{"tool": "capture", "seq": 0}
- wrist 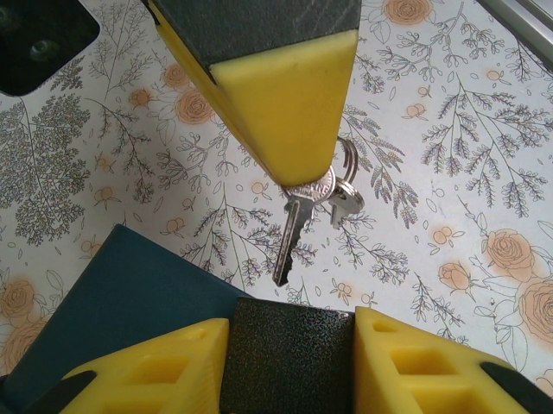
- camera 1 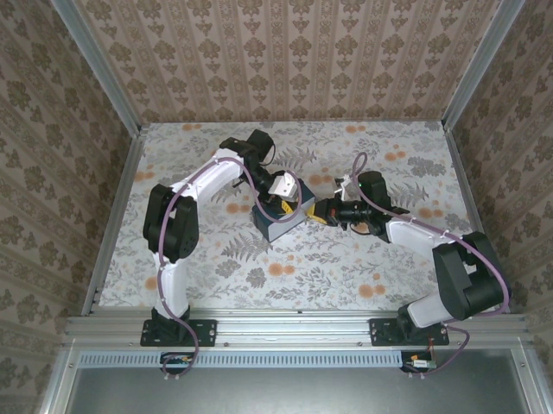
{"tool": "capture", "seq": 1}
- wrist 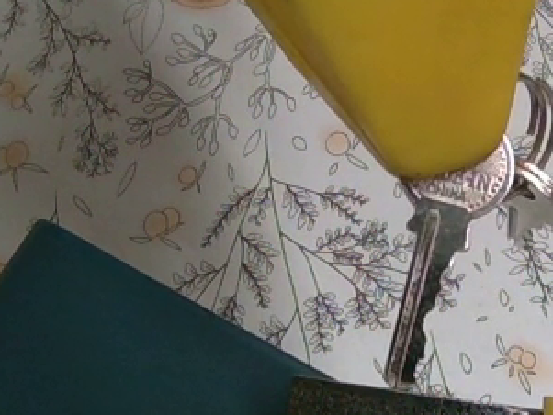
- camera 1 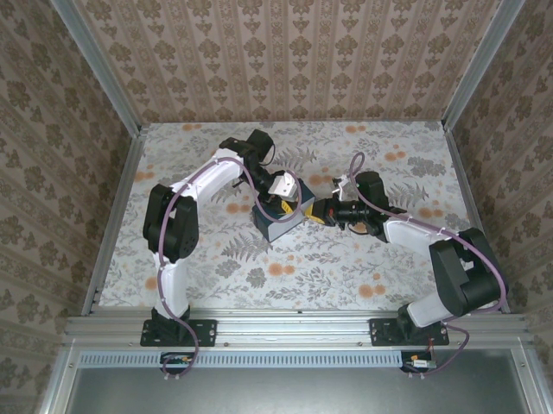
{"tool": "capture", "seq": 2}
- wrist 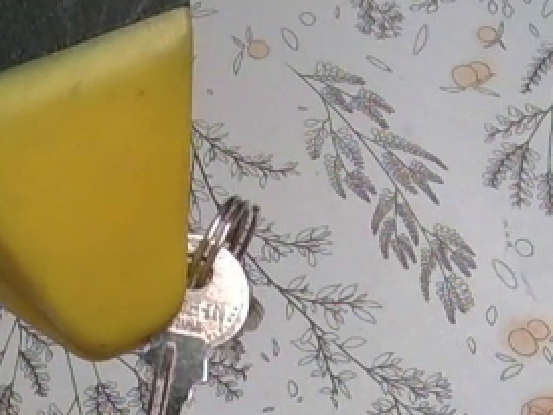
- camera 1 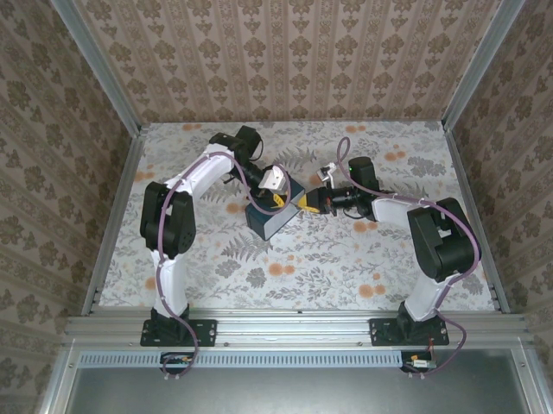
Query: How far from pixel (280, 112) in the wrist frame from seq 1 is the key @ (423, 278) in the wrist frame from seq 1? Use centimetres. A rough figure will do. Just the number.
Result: 17
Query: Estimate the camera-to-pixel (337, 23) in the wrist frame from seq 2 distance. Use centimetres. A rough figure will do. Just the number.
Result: 31
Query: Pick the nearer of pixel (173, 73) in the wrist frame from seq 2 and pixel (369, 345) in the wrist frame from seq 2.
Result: pixel (173, 73) in the wrist frame from seq 2
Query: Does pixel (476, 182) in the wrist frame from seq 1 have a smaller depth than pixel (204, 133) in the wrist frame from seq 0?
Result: Yep
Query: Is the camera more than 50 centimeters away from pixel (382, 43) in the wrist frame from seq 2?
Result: Nope
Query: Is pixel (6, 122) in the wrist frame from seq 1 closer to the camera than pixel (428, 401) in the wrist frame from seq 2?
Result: Nope
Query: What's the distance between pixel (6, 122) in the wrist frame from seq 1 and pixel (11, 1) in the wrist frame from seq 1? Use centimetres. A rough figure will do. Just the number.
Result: 6
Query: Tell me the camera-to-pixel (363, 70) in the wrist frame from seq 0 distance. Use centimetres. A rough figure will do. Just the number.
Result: 28
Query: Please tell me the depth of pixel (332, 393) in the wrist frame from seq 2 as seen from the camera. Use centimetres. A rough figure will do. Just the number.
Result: 24
